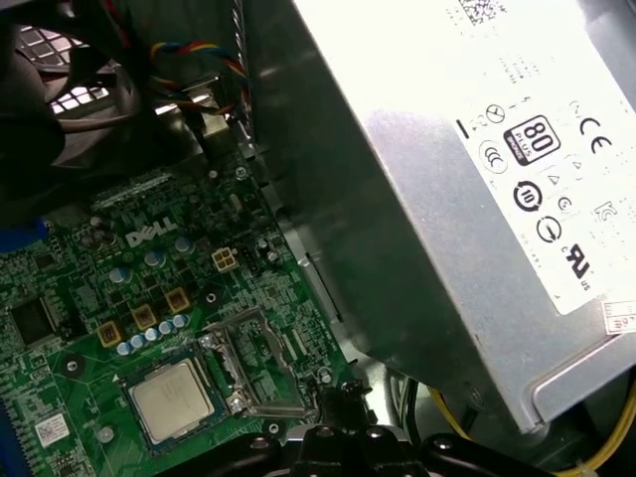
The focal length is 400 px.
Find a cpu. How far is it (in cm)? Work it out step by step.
Pixel: (170, 398)
Edges: (156, 369), (186, 433)
Span in the image = sqrt((186 - 156)**2 + (433 - 369)**2) = 71 px
True span ~ 3.5 cm
Depth = focal length * true span / span in the image = 400 * 3.5 / 71 = 19.7 cm
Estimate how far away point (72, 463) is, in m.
0.189
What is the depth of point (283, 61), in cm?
10.9
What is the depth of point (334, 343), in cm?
21.5
